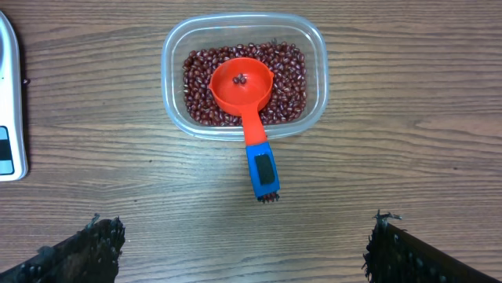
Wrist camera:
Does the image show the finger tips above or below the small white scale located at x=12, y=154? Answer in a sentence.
The finger tips appear below the small white scale located at x=12, y=154 in the image.

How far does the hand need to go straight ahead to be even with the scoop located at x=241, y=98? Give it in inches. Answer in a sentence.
Only counting the approach direction, the scoop located at x=241, y=98 is forward of the fingertip plane by 7.4 inches.

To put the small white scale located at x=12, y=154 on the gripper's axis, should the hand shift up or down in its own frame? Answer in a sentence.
For pointing at the small white scale located at x=12, y=154, the required vertical shift in the end effector's frame is down.

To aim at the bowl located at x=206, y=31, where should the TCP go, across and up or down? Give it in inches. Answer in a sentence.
To line the gripper up with the bowl located at x=206, y=31, it should move 1.7 inches to the left and 2.5 inches up.

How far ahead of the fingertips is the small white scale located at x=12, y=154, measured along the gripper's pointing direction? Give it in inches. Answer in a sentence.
Counting only the direction the gripper points, the small white scale located at x=12, y=154 is ahead of the jaw tips by 7.0 inches.

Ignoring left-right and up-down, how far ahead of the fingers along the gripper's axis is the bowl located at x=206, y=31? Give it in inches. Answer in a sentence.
Along the gripper's pointing direction, the bowl located at x=206, y=31 lies ahead of the fingertips by 7.9 inches.

